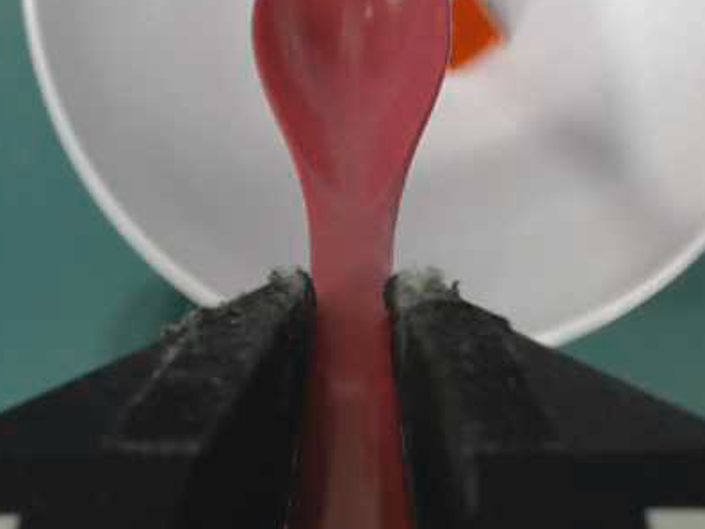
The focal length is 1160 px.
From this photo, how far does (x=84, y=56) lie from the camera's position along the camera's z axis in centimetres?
24.0

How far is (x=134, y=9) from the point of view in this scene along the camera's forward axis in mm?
251

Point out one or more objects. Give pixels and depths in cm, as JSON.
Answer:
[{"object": "spoon", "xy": [351, 129], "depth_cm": 16.9}]

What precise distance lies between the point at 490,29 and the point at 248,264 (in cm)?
7.7

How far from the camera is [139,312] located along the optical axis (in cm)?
31.8

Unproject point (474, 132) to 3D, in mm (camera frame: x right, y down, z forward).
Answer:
(28, -30, 266)

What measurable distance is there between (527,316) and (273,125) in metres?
0.078

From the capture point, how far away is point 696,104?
0.227m

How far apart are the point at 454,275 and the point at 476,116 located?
0.042 metres

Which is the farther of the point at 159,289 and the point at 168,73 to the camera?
the point at 159,289

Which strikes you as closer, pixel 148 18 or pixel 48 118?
pixel 148 18

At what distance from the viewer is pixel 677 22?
9.38 inches

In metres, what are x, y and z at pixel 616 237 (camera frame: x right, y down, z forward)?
(0.053, -0.005, 0.233)

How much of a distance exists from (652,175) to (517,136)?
38 millimetres

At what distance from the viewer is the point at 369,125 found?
16.9cm

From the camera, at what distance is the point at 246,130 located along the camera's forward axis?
0.267 m

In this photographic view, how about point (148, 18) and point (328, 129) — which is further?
point (148, 18)

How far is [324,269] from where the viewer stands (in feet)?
0.532
